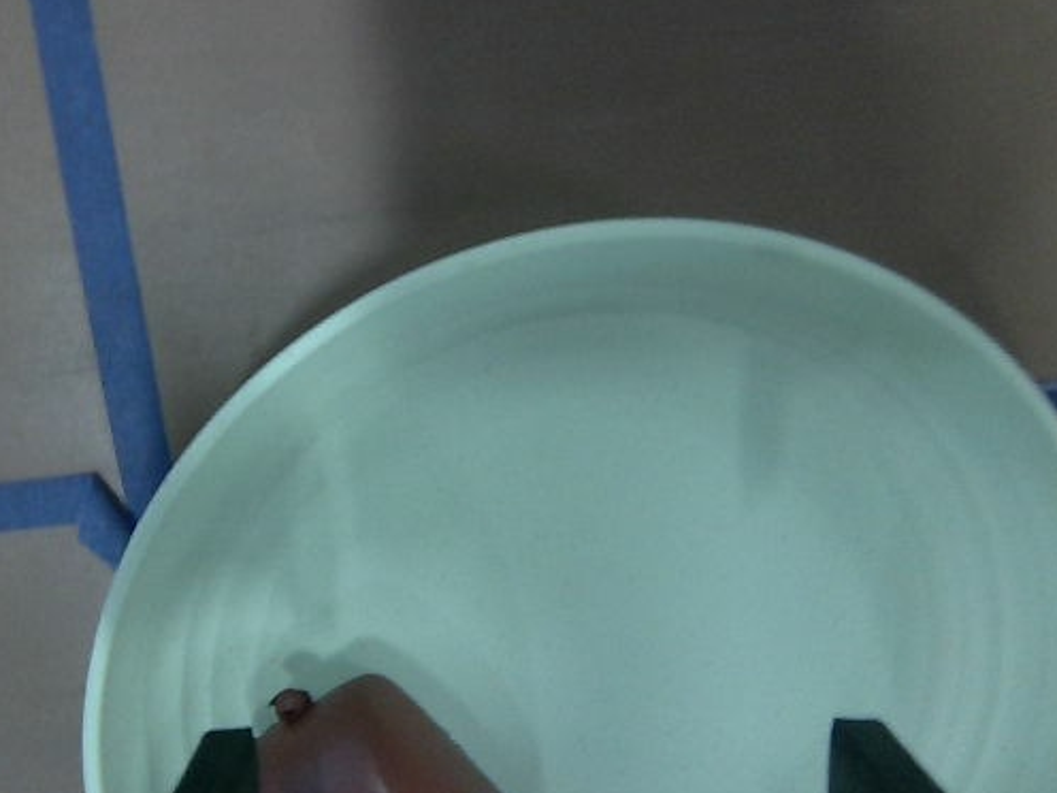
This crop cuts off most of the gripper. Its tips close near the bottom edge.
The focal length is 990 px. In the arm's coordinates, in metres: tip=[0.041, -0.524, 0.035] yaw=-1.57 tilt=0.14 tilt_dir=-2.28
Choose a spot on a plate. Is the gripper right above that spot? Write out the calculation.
Plate: at (663, 495)
Spot straight below the gripper: (498, 640)
Offset right in the image ≈ 0.034 m
Offset up in the image ≈ 0.029 m
Image right, in the arm's axes = (cos(yaw), sin(yaw)) = (cos(-1.57), sin(-1.57)) = (0.001, -1.000)
Image up, in the arm's axes = (-sin(yaw), cos(yaw)) = (1.000, 0.001)
Move = offset right × image right + offset up × image up = 0.034 × (0.001, -1.000) + 0.029 × (1.000, 0.001) = (0.029, -0.034) m
New position = tip + move = (0.041, -0.524) + (0.029, -0.034) = (0.070, -0.558) m
Length of the move = √(0.029² + (-0.034)²) = 0.045 m
Lined up (within 0.02 m)? 0.045 ≥ 0.02, so no
